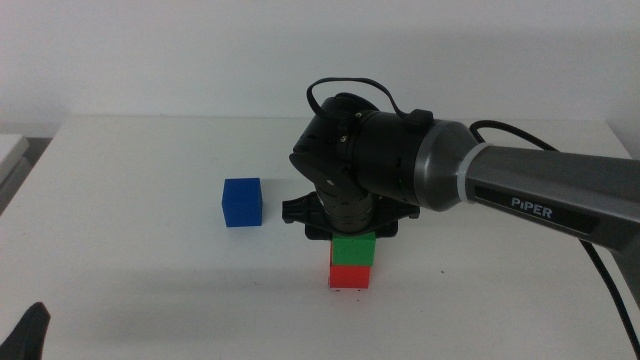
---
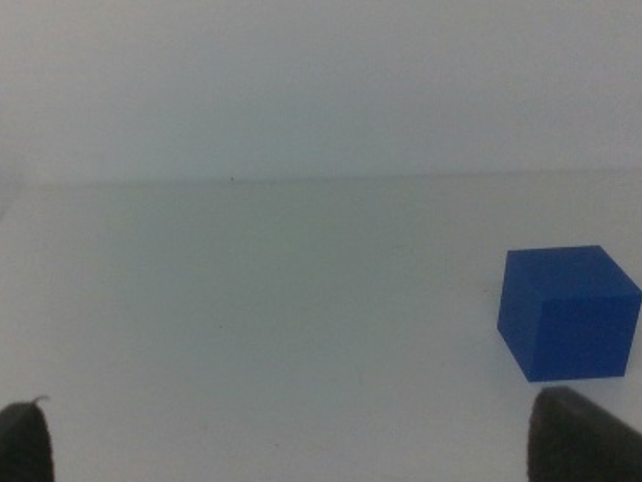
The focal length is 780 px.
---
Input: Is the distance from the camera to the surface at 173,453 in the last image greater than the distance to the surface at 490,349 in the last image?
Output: no
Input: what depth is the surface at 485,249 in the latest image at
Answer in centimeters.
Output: approximately 53.3 cm
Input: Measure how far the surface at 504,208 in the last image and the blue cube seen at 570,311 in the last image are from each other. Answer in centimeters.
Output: approximately 20.6 cm
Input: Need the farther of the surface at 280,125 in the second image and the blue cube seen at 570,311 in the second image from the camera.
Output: the surface at 280,125 in the second image
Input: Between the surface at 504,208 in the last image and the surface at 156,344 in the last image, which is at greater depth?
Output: the surface at 504,208 in the last image
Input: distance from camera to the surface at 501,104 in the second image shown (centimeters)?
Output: approximately 61.4 cm
